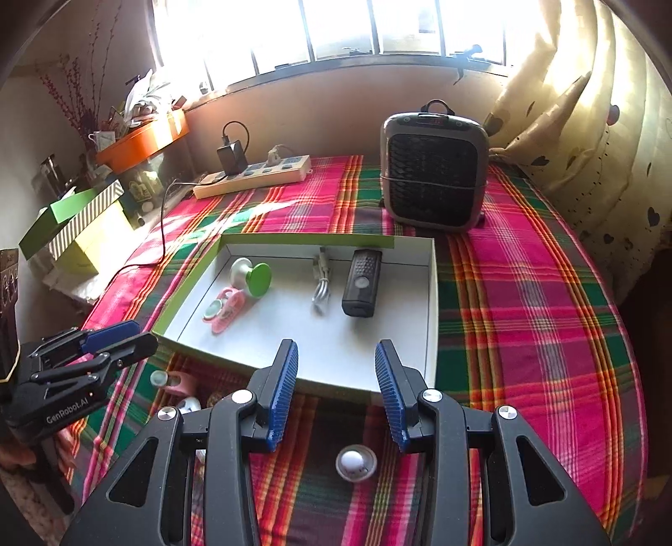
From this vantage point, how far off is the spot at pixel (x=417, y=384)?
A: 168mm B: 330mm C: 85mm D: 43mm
C
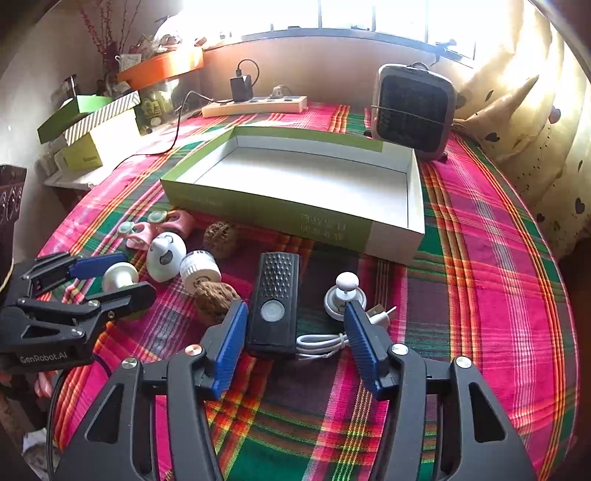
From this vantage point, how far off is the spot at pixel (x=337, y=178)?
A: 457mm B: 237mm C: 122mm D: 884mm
B
